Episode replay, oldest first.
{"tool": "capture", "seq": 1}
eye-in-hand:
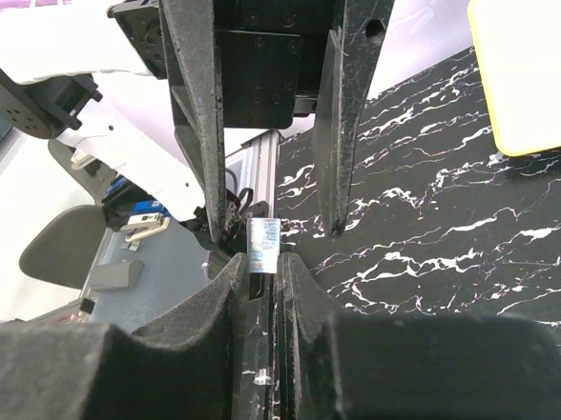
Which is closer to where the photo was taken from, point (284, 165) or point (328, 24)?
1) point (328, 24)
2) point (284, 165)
1)
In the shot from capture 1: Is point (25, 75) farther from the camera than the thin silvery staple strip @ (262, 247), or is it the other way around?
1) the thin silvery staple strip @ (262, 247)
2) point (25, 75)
2)
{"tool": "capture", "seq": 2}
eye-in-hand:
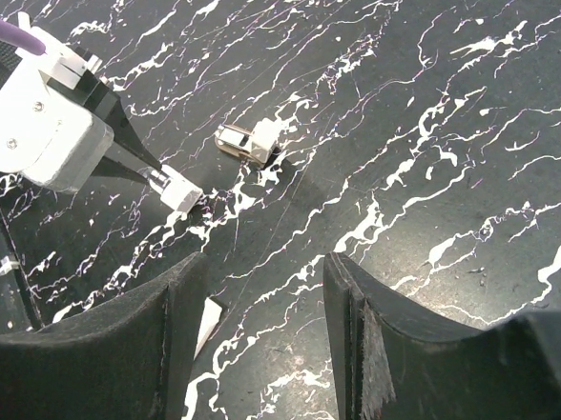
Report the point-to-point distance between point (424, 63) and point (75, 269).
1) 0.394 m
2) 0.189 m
1)
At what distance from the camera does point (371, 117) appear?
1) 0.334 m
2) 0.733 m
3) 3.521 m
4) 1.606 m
1)
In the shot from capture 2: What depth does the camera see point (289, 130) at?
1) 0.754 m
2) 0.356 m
2)
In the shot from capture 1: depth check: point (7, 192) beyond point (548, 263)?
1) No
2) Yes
2)
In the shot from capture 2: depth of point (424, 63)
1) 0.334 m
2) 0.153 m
1)
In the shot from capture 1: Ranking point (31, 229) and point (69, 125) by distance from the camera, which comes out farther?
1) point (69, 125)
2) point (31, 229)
2)
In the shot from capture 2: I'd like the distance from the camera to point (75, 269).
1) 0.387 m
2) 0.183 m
1)
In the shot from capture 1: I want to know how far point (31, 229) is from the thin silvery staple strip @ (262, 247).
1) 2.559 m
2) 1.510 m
1)
